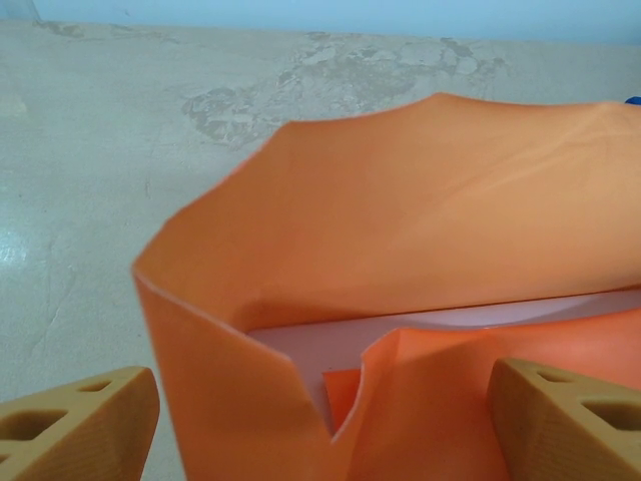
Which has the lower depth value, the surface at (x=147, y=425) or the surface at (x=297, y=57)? The surface at (x=147, y=425)
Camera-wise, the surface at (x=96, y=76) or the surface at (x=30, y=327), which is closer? The surface at (x=30, y=327)
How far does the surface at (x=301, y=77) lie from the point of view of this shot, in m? 0.412 m
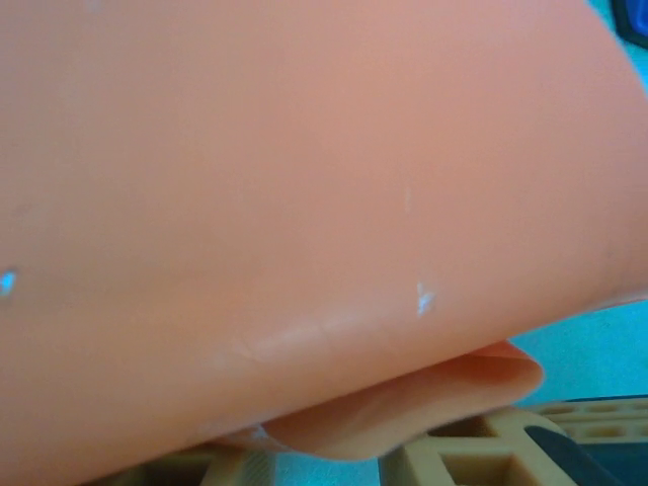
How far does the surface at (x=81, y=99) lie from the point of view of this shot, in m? 0.061 m
